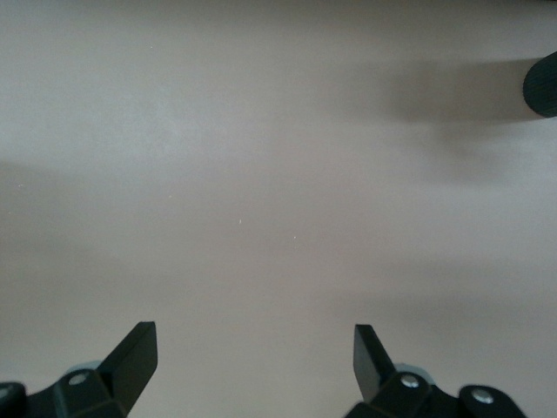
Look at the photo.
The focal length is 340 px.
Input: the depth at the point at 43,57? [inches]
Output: Close to 22.9 in.
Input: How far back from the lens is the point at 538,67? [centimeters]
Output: I'd say 49.4 cm.
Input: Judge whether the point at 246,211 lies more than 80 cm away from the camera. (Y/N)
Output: N
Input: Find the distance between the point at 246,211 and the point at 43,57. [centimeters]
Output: Roughly 44.4 cm.
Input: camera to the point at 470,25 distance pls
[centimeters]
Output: Roughly 53.6 cm.
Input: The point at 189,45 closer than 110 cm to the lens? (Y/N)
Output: Y
